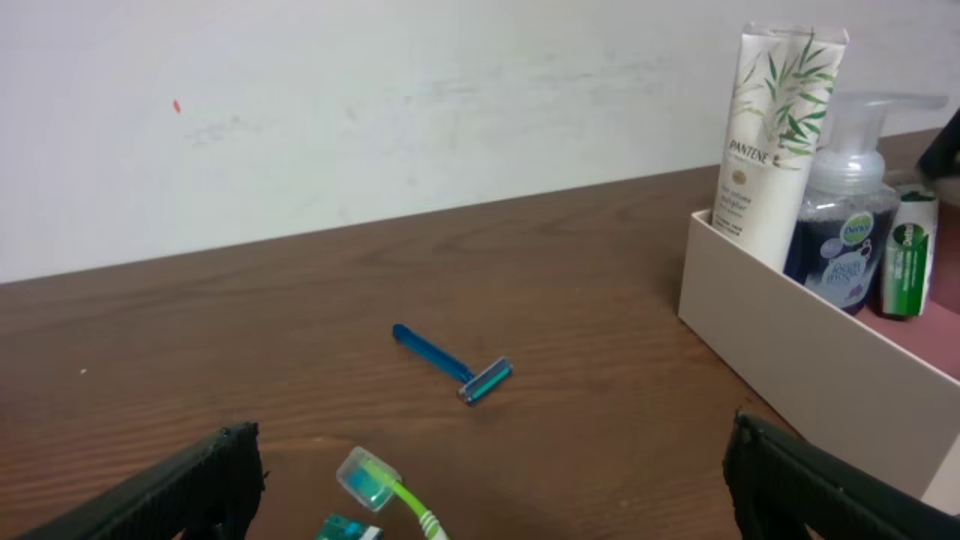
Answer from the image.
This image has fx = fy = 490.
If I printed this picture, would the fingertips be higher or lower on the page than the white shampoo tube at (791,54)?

lower

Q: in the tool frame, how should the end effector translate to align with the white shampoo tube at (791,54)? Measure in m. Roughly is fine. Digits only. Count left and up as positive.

(-0.17, 0.06)

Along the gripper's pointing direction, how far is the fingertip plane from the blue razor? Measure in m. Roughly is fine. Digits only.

0.20

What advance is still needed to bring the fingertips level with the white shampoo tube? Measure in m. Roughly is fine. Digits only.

0.22

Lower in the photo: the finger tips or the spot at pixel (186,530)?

the spot at pixel (186,530)

